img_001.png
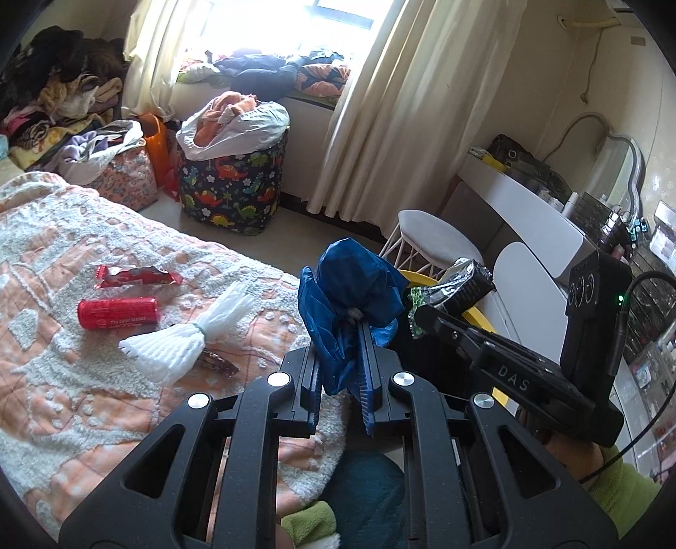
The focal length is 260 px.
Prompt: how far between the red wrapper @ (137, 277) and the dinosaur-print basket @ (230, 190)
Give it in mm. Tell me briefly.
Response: About 872 mm.

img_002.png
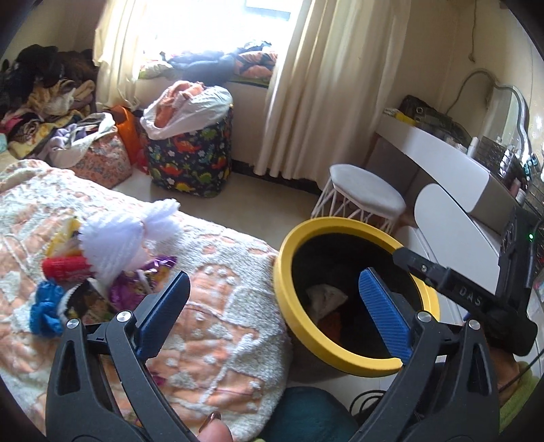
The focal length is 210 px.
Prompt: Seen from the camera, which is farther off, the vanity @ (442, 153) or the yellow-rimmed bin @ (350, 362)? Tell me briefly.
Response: Probably the vanity.

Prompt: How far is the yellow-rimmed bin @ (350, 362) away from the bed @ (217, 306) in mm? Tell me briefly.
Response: It's about 149 mm.

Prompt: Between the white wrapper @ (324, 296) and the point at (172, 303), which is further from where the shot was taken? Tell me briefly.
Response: I'd go with the white wrapper @ (324, 296).

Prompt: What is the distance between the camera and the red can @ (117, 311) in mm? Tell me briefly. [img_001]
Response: Its depth is about 174 mm.

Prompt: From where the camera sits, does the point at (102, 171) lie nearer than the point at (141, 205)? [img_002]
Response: nope

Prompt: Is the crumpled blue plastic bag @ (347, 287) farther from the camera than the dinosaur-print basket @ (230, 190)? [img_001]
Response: nope

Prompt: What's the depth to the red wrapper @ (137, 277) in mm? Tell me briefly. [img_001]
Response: Estimated at 224 mm.

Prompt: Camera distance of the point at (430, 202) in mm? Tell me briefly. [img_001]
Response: About 1284 mm from the camera.

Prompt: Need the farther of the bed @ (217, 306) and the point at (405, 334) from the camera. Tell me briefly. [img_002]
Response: I'd go with the bed @ (217, 306).

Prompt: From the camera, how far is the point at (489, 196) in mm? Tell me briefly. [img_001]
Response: The depth is 876 mm.

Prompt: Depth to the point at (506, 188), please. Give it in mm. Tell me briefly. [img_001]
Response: Roughly 772 mm.

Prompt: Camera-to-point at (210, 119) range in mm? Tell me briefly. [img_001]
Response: Around 843 mm.

